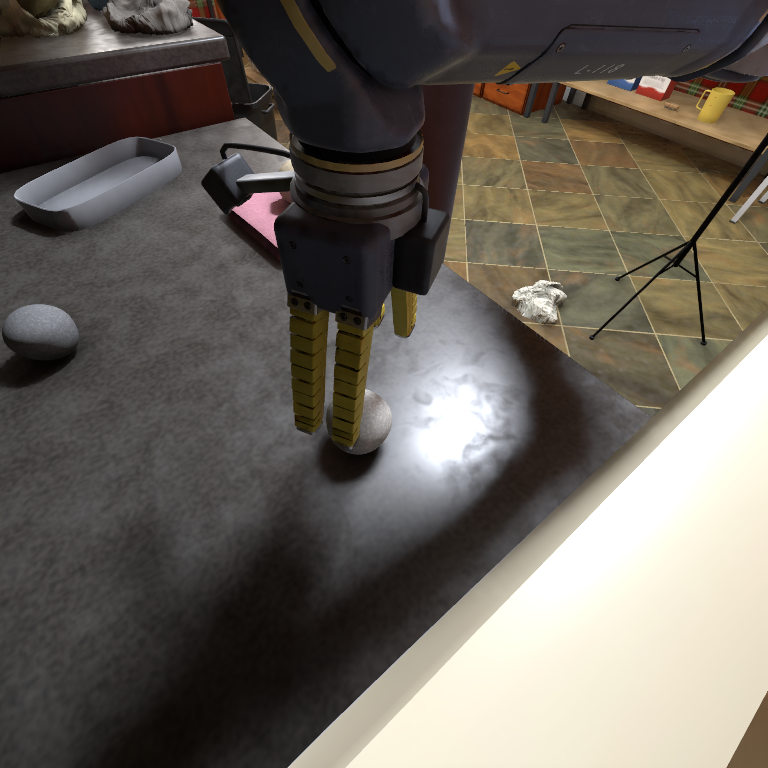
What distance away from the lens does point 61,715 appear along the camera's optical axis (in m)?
0.272

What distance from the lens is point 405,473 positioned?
0.387m

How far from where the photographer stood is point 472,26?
0.458 feet

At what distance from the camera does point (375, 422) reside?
0.361 meters

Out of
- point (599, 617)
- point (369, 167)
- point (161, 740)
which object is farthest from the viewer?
point (161, 740)

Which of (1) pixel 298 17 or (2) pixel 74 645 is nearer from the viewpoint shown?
(1) pixel 298 17

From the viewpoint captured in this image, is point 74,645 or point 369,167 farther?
point 74,645

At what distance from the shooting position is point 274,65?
0.137 meters

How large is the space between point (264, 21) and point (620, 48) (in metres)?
0.164

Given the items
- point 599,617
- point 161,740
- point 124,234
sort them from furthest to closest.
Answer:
1. point 124,234
2. point 161,740
3. point 599,617

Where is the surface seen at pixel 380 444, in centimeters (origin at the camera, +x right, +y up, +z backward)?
(-0.3, -5.8, -37.8)

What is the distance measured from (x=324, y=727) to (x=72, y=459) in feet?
1.087

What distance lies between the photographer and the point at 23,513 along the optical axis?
35.4 cm

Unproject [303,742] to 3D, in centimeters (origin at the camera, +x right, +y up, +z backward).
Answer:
(-5.5, -24.3, -26.7)

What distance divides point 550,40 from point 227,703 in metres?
0.425

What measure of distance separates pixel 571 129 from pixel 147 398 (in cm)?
391.6

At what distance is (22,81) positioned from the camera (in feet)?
2.191

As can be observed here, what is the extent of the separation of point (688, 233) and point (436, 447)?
2.765 m

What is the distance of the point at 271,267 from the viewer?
22.70 inches

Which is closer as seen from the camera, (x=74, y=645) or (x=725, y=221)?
(x=74, y=645)

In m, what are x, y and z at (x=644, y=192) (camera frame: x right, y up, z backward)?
(1.727, 1.269, -2.613)

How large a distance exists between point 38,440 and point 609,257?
2.487 metres

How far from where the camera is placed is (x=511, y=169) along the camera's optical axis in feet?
9.056
